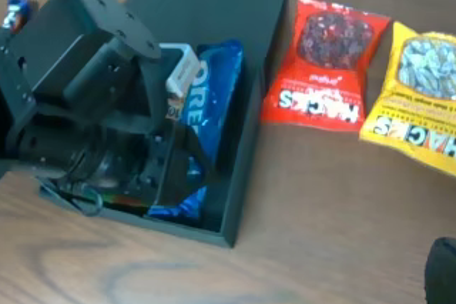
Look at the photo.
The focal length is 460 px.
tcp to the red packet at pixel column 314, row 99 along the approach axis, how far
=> 40.5 centimeters
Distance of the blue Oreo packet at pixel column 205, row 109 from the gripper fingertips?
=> 34.9 centimeters
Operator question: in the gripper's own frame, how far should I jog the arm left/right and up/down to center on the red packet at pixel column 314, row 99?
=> right 13.2 centimeters and down 13.8 centimeters
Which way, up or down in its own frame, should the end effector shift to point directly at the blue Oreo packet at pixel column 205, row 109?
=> down
